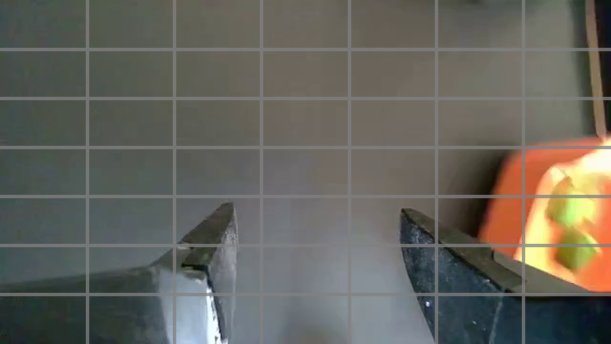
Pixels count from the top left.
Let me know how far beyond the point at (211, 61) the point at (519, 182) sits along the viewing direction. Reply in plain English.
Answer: How much farther the point at (519, 182) is than the point at (211, 61) from the camera: 3.9 cm.
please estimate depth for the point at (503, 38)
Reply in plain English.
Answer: The picture puts the point at (503, 38) at a depth of 24.9 cm.
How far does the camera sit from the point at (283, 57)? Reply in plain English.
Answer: The distance between the camera and the point at (283, 57) comes out to 21.2 cm.
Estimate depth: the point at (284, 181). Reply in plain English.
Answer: The camera is separated from the point at (284, 181) by 22.1 cm.
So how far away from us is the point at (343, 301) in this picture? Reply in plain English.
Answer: Measured from the camera, the point at (343, 301) is 24.1 cm away.
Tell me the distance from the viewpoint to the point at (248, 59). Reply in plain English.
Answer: The camera sees the point at (248, 59) at a depth of 20.7 cm.
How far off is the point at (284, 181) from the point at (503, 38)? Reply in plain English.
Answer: From the point at (503, 38) to the point at (284, 181) it is 21.2 cm.
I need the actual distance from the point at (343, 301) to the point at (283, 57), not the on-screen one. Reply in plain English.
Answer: Measured in 3D, the distance from the point at (343, 301) to the point at (283, 57) is 18.7 cm.
